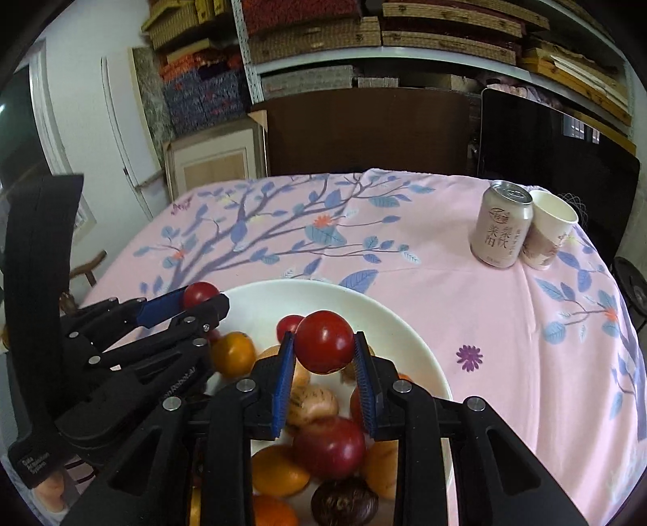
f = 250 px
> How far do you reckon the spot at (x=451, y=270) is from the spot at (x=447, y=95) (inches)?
Around 32.6 in, point to point.
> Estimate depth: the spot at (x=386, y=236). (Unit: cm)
30.3 cm or so.
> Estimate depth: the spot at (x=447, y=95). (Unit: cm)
Looks like 65.2 cm.
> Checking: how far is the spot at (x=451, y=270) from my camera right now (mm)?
254 mm or so.
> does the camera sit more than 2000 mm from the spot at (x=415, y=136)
No
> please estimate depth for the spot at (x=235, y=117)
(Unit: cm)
The camera is 96.5 cm from the spot at (x=235, y=117).
